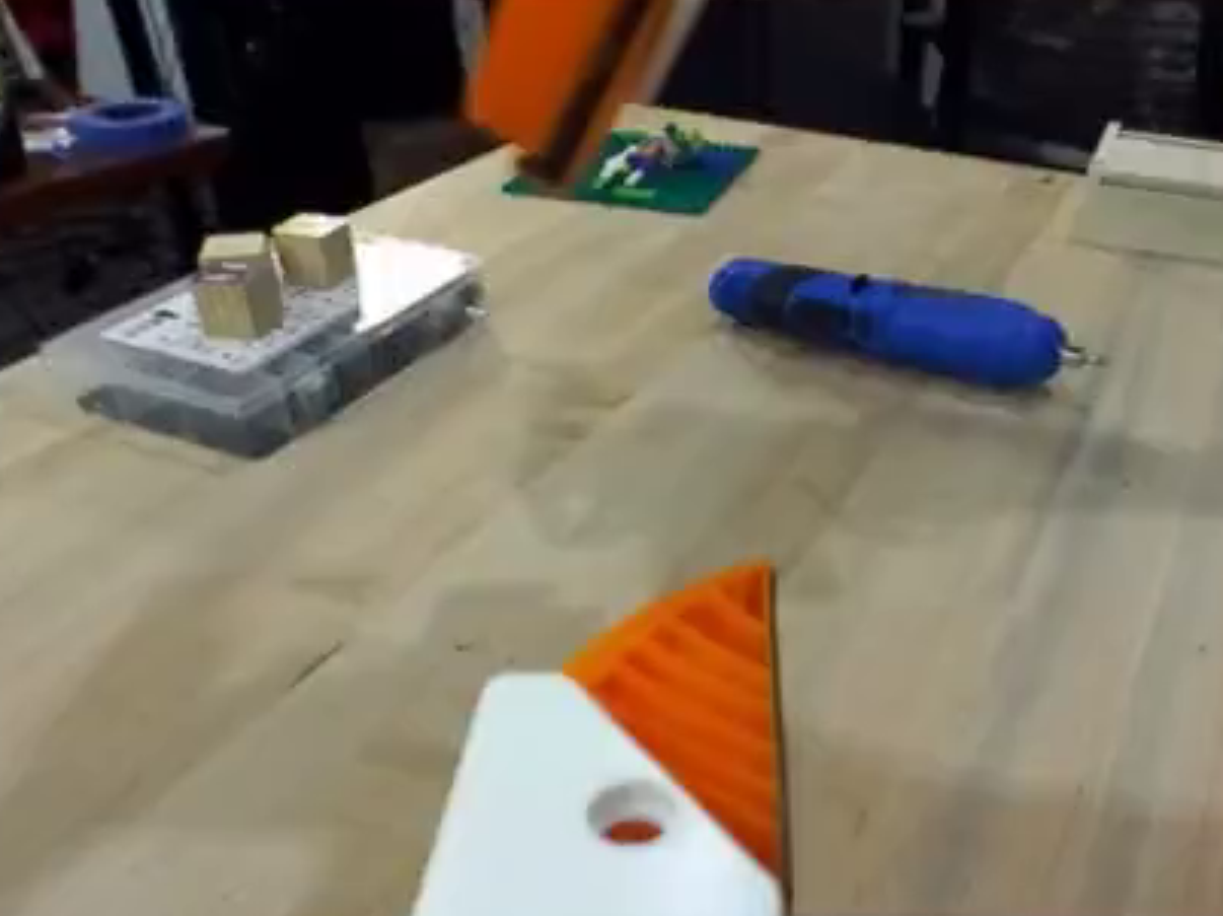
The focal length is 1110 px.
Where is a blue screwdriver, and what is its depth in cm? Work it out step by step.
Location: (892, 318)
Opposite edges: (711, 286), (1066, 357)
Size in pixels = √((1066 - 711)² + (357 - 286)²) = 362 px
Actual size ≈ 20.7 cm
Depth = focal length × actual size / size in pixels = 1110 × 20.7 / 362 = 63.5 cm
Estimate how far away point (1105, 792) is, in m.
0.372
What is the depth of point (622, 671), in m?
0.134
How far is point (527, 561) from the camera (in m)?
0.465
